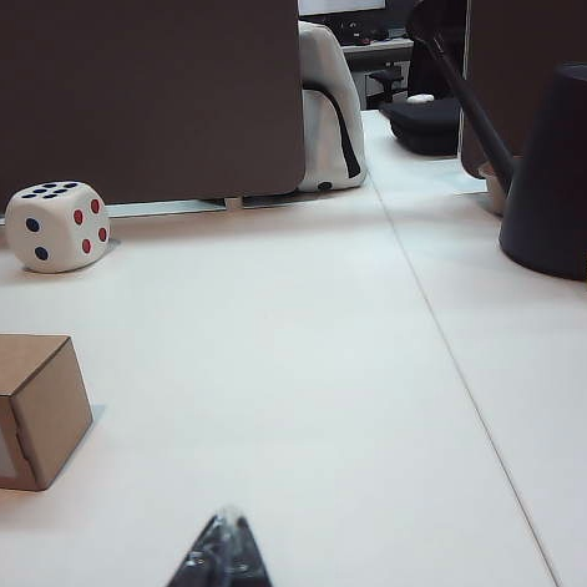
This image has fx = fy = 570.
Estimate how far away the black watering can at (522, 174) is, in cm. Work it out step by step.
Real size ≈ 16.9 cm
Endpoints: (500, 241), (560, 65)
Size in pixels = √((560 − 500)² + (241 − 65)²) = 186 px
Distance = focal length × real size ÷ size in pixels = 570 × 16.9 ÷ 186 = 51.8 cm
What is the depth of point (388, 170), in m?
0.904
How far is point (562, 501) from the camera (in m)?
0.295
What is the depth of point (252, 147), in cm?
72.1
